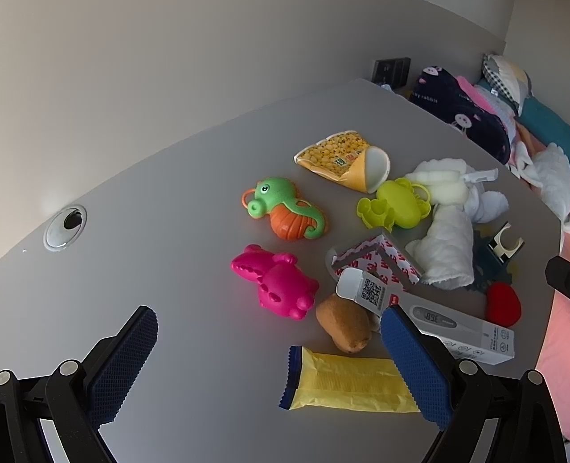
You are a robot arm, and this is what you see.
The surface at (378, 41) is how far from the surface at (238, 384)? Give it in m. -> 0.635 m.
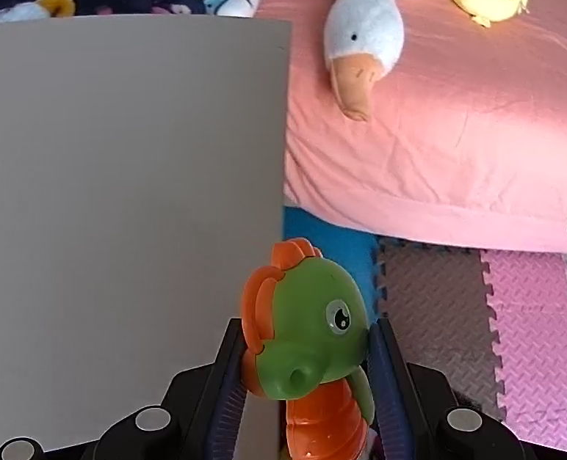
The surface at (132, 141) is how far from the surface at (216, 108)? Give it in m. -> 0.057 m.
